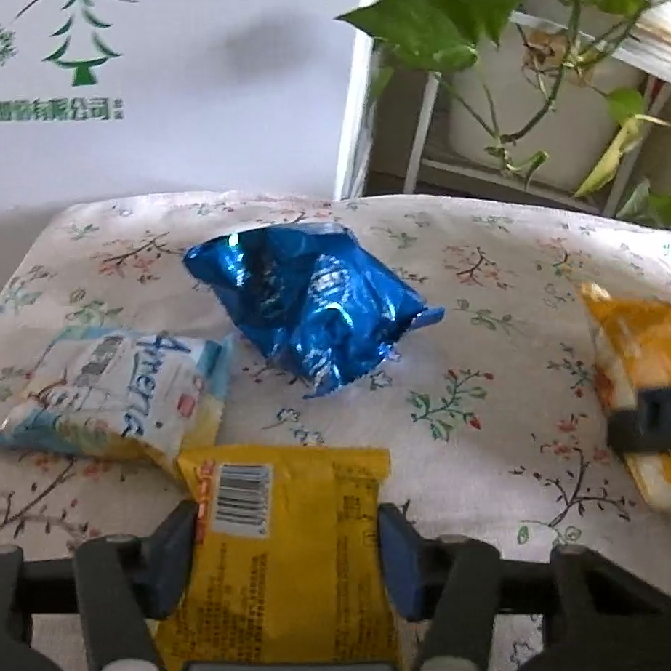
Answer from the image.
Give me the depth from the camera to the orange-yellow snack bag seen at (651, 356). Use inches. Approx. 7.6 inches.
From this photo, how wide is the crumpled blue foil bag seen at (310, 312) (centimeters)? Approx. 7.6 centimeters.
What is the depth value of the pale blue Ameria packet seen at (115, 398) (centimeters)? Approx. 17.7 centimeters.
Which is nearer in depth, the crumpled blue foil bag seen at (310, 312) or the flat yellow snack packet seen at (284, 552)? The flat yellow snack packet.
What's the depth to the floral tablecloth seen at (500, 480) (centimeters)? Approx. 18.6 centimeters.
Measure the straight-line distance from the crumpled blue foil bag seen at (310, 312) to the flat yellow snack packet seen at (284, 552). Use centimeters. Approx. 9.0 centimeters.
